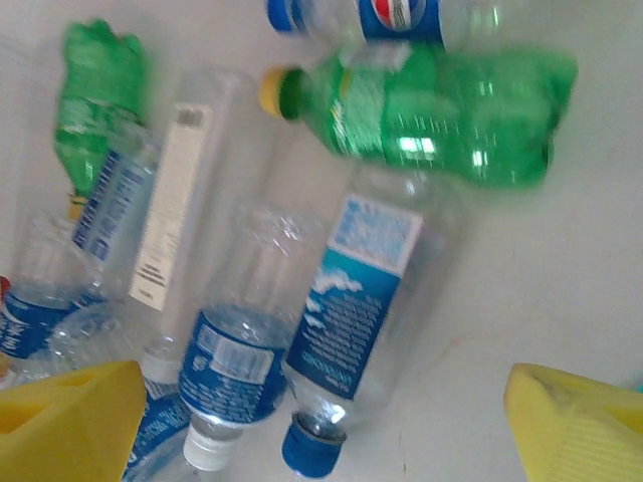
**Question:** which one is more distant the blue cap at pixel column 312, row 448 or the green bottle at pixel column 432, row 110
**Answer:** The blue cap.

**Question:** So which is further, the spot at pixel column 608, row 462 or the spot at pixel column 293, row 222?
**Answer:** The spot at pixel column 293, row 222.

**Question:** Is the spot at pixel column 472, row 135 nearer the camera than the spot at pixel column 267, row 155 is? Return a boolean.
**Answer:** True

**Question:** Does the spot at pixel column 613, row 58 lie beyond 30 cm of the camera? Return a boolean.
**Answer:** False

